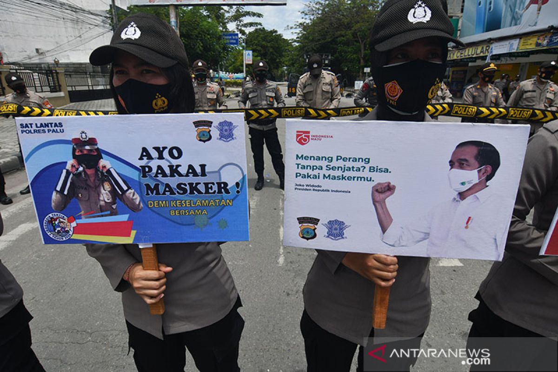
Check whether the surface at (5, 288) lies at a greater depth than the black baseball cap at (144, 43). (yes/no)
Yes

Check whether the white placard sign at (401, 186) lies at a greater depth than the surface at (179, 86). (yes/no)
No

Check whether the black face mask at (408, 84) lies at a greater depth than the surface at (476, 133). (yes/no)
Yes

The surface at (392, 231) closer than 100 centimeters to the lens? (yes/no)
Yes

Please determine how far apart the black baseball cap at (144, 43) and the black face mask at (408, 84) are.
Straight line: 645 millimeters.

